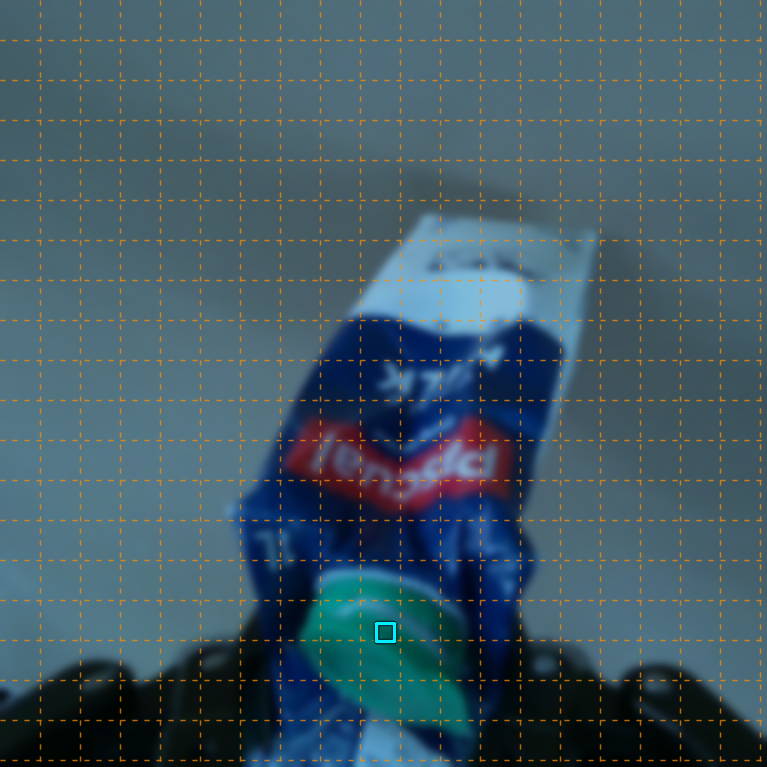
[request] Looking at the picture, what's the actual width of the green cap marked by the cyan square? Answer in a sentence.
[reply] It's about 30 millimeters across.
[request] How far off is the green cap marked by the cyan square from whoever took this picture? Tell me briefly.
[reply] About 108 millimeters.
